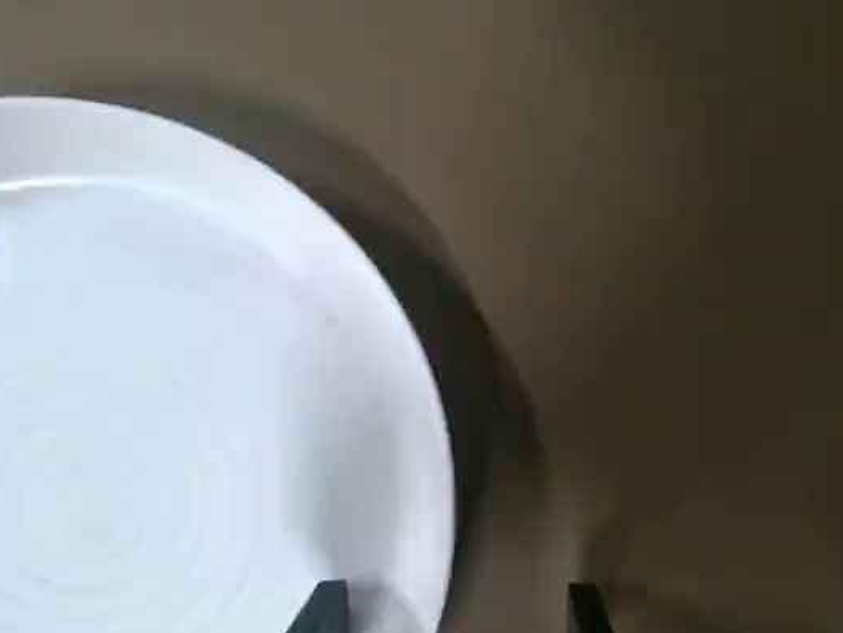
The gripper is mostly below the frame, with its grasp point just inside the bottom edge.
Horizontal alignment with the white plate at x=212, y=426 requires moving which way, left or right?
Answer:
left
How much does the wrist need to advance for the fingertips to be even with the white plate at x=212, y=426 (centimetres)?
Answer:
1.1
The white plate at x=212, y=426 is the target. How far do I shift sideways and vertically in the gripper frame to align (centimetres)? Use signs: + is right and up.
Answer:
(-6.5, 4.4)
